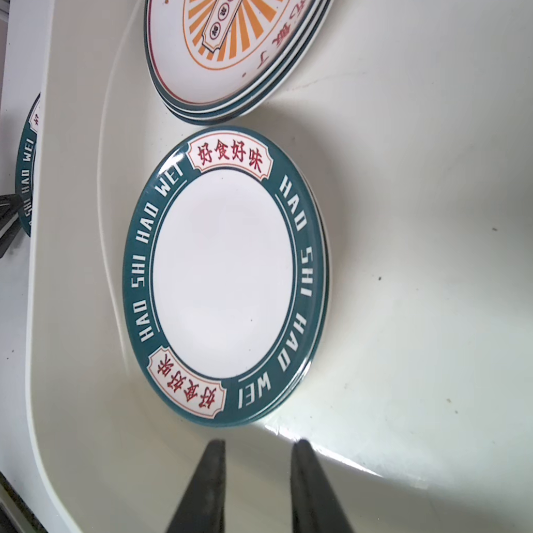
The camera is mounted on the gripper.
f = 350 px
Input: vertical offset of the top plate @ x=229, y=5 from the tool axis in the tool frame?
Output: Up by 12.5 cm.
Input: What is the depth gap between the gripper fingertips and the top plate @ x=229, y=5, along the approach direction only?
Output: 23.2 cm.
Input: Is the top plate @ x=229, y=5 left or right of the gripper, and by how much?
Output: Left by 1.6 cm.
